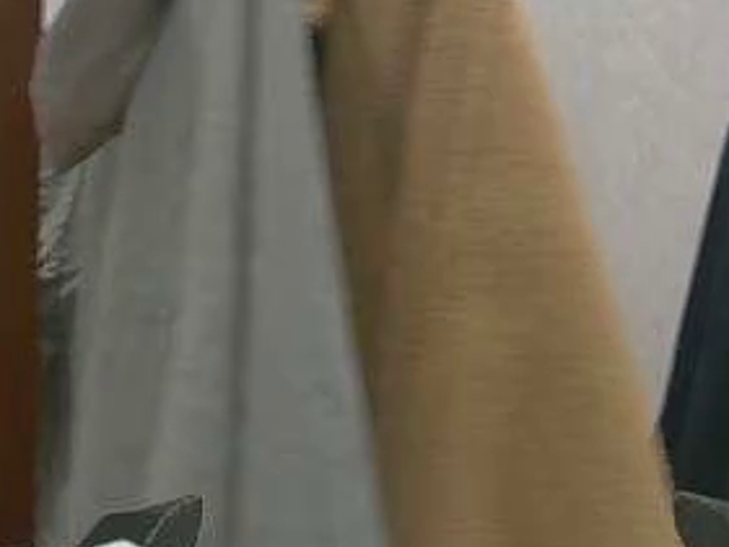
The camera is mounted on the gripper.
Question: the depth at the surface at (232, 403)? Round it. Reply in plain English.
Answer: 31 centimetres.

Question: Depth reading at the surface at (297, 29)? Round it. Reply in plain English.
Answer: 33 centimetres.

Question: Who's farther from the camera here, the surface at (190, 283) or the surface at (172, 138)? Reply in plain English.
Answer: Probably the surface at (172, 138).

Question: The surface at (284, 506) and the surface at (514, 84): which is further from the camera? Reply in plain English.
Answer: I'd go with the surface at (514, 84).

Question: How far away from the viewer does the surface at (522, 115) sit? Round it. Reply in plain English.
Answer: 35 centimetres, roughly.

Question: Compute the norm of the vector from the surface at (172, 138) to the surface at (514, 84). Round it. Reply in plain English.
Answer: It comes to 14 centimetres.

Question: In the actual world, the surface at (232, 403) is how far from the surface at (522, 115)? Round it. Reply in plain English.
Answer: Estimated: 14 centimetres.

Question: Work out how far the surface at (190, 283) is from the surface at (284, 506). Round it. Reply in plain English.
Answer: Roughly 7 centimetres.

